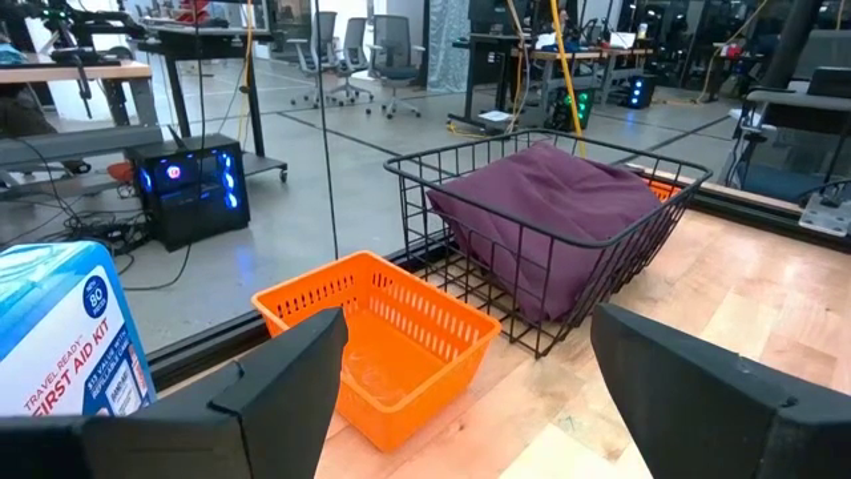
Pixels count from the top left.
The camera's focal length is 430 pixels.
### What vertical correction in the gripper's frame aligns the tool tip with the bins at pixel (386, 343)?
It's 5.7 in down in the gripper's frame.

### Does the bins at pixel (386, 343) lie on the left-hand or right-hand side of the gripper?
I'm going with left.

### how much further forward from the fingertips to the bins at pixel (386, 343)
About 8.3 in, forward only.

